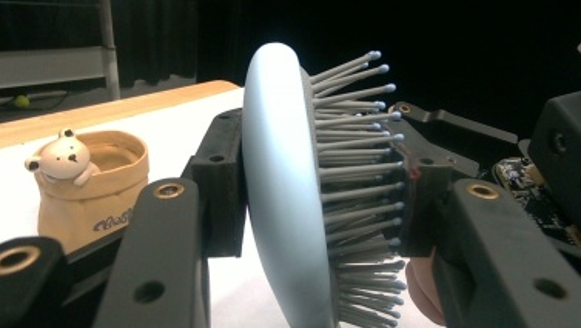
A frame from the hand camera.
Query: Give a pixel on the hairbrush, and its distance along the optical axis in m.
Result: [279, 190], 0.08 metres
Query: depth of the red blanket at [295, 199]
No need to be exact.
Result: No red blanket in view, so I can't say.
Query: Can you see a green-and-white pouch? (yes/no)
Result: no
